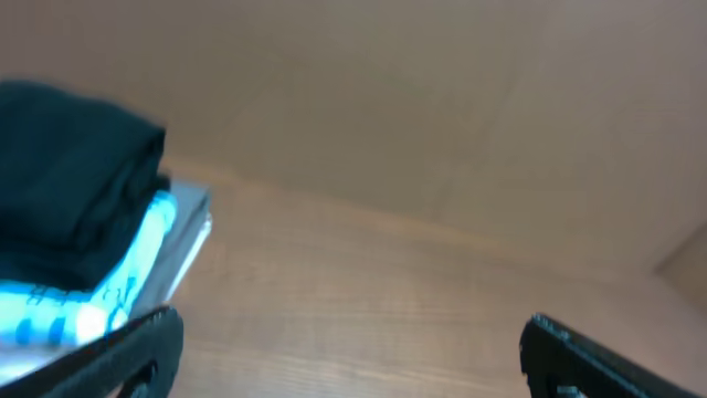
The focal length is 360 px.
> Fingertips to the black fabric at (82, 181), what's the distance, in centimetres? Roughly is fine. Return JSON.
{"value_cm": 32}
